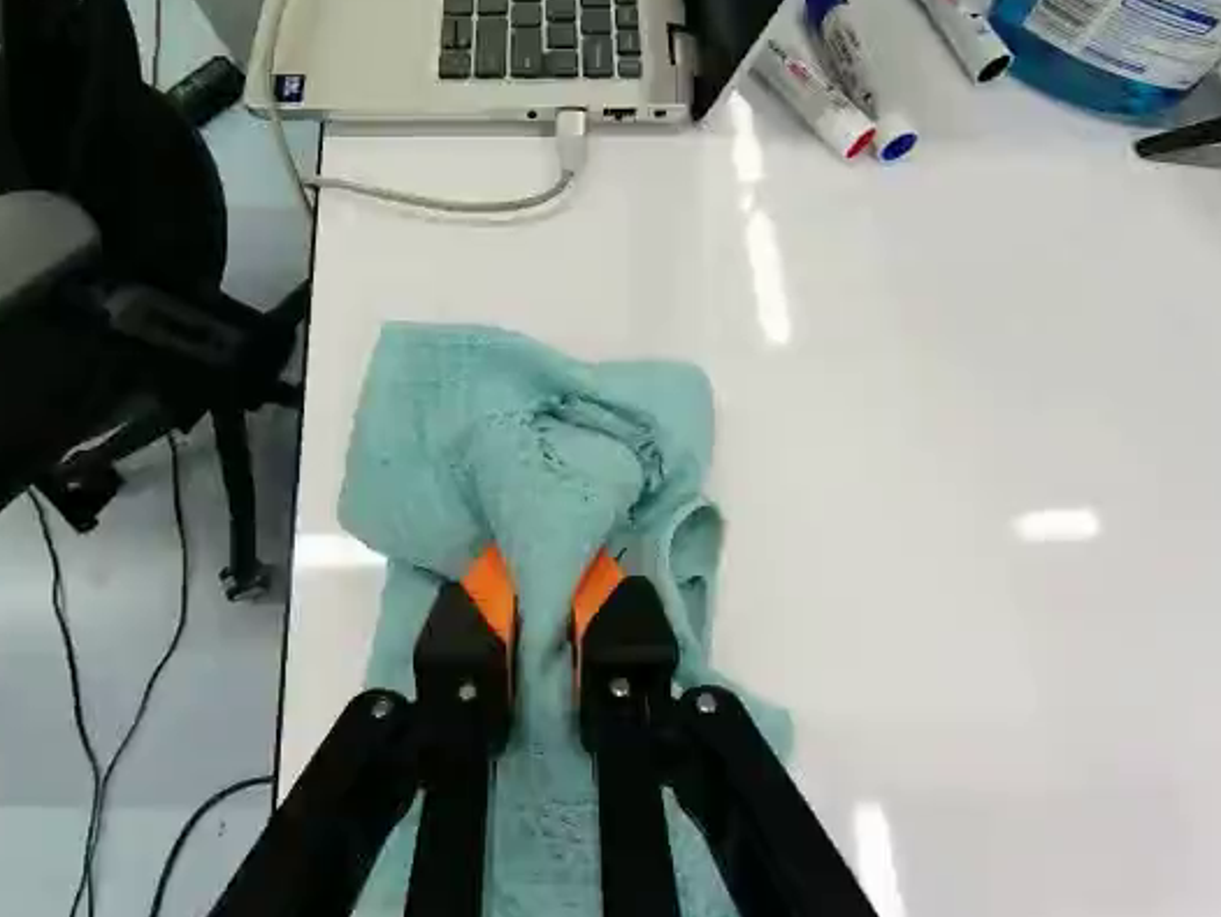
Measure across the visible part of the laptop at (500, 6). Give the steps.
True span ≈ 24.4 cm
Edges: (268, 6), (778, 6)
Apparent span = 778 - 268 = 510 px
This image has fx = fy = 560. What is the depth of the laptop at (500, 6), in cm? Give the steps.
Depth = focal length · true span / apparent span = 560 · 24.4 / 510 = 26.8 cm
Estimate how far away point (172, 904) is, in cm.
83.7
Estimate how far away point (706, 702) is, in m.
0.12
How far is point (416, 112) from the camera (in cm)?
27.0
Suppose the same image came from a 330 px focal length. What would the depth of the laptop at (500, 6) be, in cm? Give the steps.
Depth = focal length · true span / apparent span = 330 · 24.4 / 510 = 15.8 cm
